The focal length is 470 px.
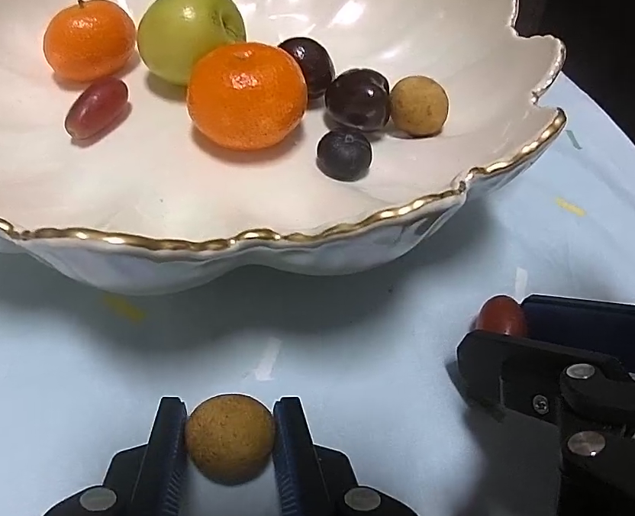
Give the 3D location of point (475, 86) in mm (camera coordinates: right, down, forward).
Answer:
(73, -76, 194)

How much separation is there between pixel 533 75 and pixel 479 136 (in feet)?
0.114

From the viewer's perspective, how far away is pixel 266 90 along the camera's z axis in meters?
0.163

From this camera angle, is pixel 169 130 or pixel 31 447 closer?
pixel 31 447

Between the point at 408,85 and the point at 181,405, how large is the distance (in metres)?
0.149

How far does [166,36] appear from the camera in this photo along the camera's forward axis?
176mm

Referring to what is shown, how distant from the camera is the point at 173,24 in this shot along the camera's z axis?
0.175 m

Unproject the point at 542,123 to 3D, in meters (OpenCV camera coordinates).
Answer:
(0.067, -0.039, 0.122)

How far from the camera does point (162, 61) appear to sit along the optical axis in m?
0.182

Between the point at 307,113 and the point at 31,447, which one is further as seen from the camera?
the point at 307,113

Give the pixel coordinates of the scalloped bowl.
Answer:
(159,240)

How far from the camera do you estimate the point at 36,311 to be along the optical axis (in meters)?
0.136

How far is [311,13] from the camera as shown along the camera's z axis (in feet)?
0.842

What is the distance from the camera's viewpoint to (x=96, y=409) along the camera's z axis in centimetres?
12.2

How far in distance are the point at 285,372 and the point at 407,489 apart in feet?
0.168

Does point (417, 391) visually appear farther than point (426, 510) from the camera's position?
Yes

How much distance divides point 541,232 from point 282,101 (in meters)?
0.120

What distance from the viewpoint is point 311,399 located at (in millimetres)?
134
